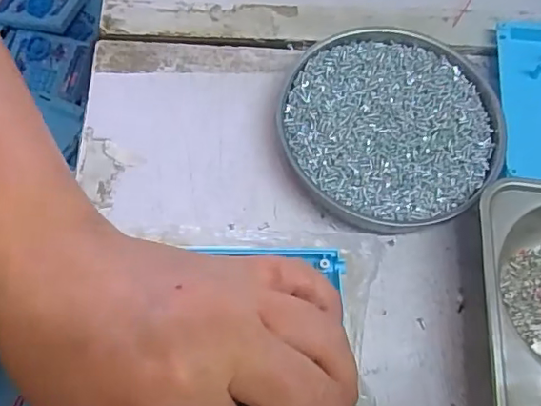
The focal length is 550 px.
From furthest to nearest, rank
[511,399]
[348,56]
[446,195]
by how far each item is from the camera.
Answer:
[348,56] > [446,195] > [511,399]

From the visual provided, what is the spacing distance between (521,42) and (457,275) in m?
0.17

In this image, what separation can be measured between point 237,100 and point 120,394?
0.23 meters

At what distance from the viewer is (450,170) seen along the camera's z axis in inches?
12.85

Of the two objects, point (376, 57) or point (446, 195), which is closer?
point (446, 195)

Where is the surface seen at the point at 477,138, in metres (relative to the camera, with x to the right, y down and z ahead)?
(0.128, -0.040, 0.336)

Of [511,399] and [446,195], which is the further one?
[446,195]

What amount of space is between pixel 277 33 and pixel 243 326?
247mm

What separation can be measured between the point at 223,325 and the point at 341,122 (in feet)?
0.63

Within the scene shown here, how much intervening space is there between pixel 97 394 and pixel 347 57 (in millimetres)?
261

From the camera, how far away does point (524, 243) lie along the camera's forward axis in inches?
12.60

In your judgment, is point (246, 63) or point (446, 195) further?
point (246, 63)

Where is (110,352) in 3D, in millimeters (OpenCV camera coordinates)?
(-50, 46, 172)

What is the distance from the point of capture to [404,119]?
13.50 inches

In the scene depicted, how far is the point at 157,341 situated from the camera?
0.570ft

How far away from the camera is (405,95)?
350 millimetres

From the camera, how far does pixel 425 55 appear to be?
0.36 metres

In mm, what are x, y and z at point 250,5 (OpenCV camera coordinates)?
(-14, -139, 388)

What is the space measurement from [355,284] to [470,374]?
84 mm

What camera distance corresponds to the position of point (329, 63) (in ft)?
1.15

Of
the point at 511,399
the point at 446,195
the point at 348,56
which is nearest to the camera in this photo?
the point at 511,399

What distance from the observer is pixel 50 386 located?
0.605ft

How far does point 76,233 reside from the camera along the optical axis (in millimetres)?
208
